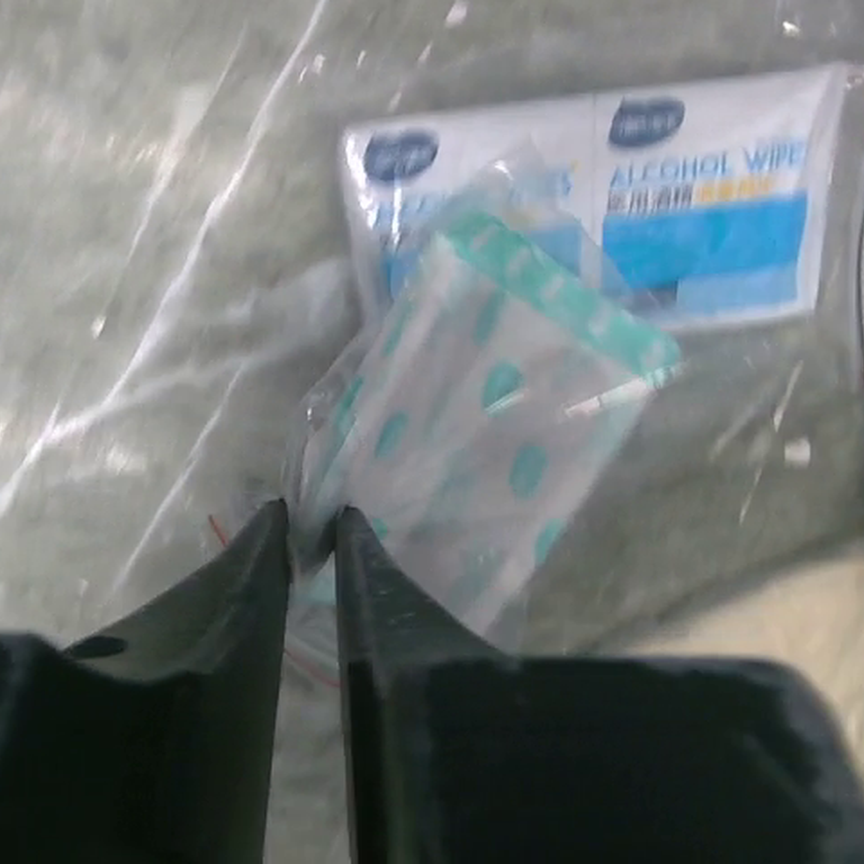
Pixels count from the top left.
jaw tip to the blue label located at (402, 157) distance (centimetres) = 7.6
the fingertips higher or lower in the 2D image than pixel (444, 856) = higher
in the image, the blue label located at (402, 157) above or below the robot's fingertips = above
